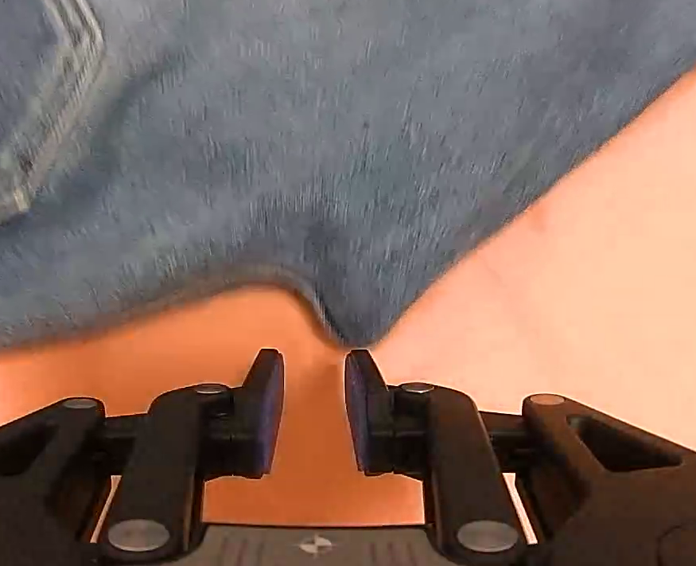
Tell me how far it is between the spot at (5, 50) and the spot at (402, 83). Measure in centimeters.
Roughly 14 centimeters
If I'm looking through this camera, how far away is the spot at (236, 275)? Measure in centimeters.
Roughly 18 centimeters
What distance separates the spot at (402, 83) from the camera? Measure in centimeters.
Roughly 19 centimeters
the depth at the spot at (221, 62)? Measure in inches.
Roughly 7 inches
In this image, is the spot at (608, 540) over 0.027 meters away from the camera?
Yes
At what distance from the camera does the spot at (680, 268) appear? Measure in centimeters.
Roughly 20 centimeters
